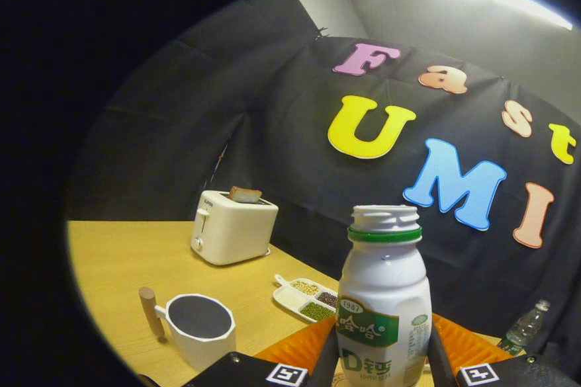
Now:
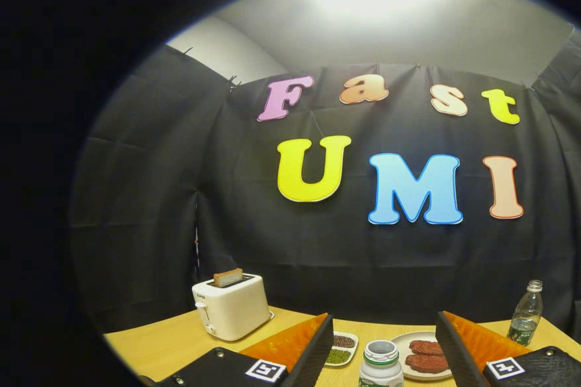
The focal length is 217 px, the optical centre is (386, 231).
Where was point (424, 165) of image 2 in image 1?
[473, 166]
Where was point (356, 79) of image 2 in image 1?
[440, 68]
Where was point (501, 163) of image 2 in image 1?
[541, 194]
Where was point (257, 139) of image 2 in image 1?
[324, 86]
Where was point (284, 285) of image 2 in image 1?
[291, 227]
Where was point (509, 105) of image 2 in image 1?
[569, 145]
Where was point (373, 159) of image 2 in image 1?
[429, 142]
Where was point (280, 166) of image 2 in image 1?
[338, 115]
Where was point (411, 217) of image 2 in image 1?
[443, 208]
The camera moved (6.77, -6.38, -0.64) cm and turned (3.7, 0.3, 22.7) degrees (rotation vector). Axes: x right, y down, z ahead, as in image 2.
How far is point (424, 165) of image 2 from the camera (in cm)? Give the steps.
Same point in image 1: (473, 166)
Lens distortion: too large to triangulate
Depth ≈ 82.0 cm
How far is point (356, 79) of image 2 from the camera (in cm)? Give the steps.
Same point in image 1: (440, 68)
Lens distortion: too large to triangulate
Depth ≈ 86.3 cm
